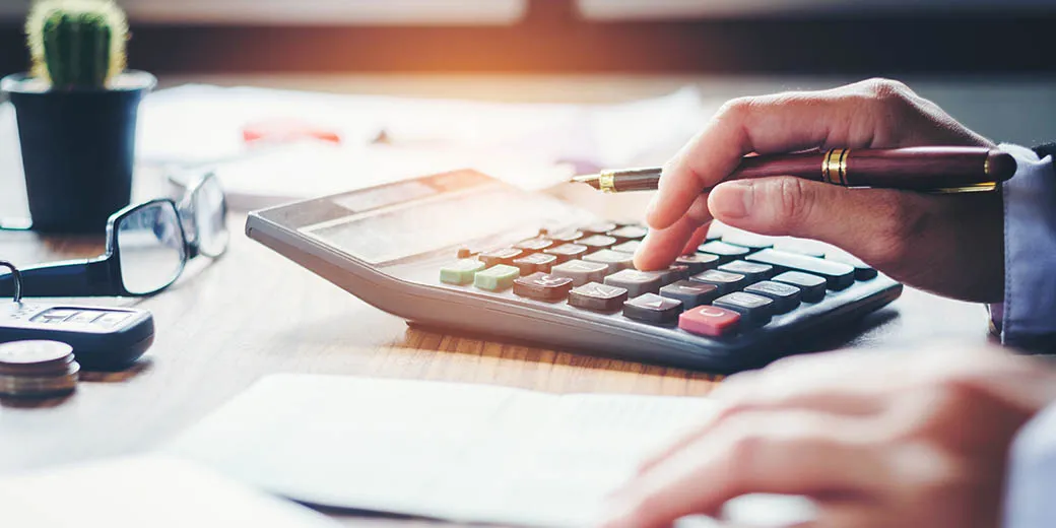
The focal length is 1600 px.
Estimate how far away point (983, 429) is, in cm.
35.3
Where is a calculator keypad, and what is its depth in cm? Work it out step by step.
Position in the image: (665, 294)
Opposite edges: (441, 269), (874, 275)
Apparent span = √((874 − 441)² + (275 − 269)²) = 433 px
Physical span ≈ 13.5 cm
Distance from the camera = focal length × physical span ÷ apparent span = 1600 × 13.5 ÷ 433 = 49.9 cm
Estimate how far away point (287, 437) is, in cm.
41.1
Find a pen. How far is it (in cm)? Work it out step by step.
Position in the image: (853, 169)
Opposite edges: (575, 179), (1014, 166)
Apparent span = √((1014 − 575)² + (179 − 166)²) = 439 px
Physical span ≈ 13.4 cm
Distance from the camera = focal length × physical span ÷ apparent span = 1600 × 13.4 ÷ 439 = 48.8 cm
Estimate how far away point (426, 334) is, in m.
0.497
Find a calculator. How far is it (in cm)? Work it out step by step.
Position in the image: (569, 275)
Opposite edges: (246, 228), (896, 297)
Apparent span = √((896 − 246)² + (297 − 228)²) = 654 px
Physical span ≈ 20.6 cm
Distance from the camera = focal length × physical span ÷ apparent span = 1600 × 20.6 ÷ 654 = 50.4 cm
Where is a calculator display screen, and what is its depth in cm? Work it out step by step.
Position in the image: (432, 222)
Opposite edges: (301, 232), (561, 208)
Apparent span = √((561 − 301)² + (232 − 208)²) = 261 px
Physical span ≈ 9.0 cm
Distance from the camera = focal length × physical span ÷ apparent span = 1600 × 9.0 ÷ 261 = 55.2 cm
